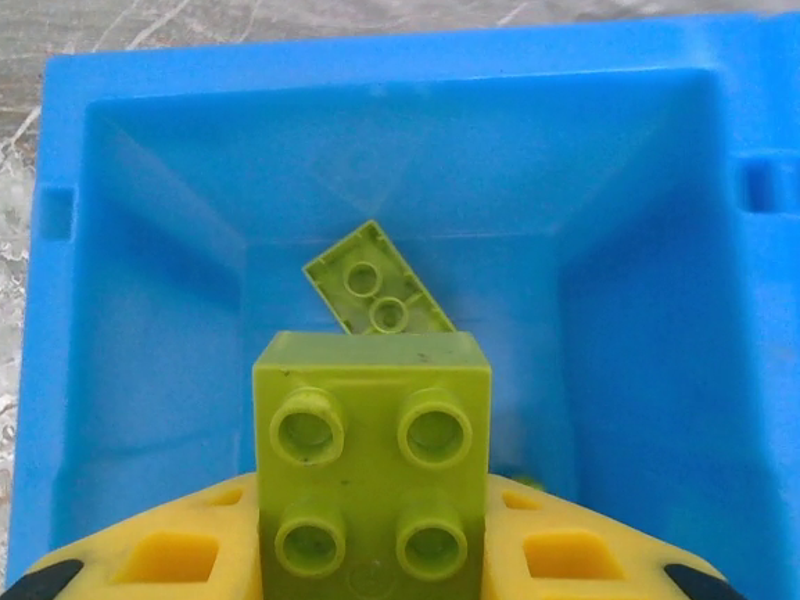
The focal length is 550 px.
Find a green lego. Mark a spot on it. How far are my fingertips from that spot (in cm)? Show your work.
Where the fingertips would meet: pixel (370, 507), depth ≈ 9.3 cm
Green lego: pixel (373, 420), depth ≈ 6.8 cm
Forward = object depth - fingertip depth = 6.8 - 9.3 = -2.5 cm
Right of the fingertips ≈ 0.0 cm
Down from the fingertips ≈ -2.0 cm
Distance = √(forward² + right² + down²) = √((-2.5)² + 0.0² + (-2.0)²) = 3.2 cm
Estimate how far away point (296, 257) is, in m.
0.214
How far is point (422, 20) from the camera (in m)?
0.239
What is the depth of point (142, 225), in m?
0.139
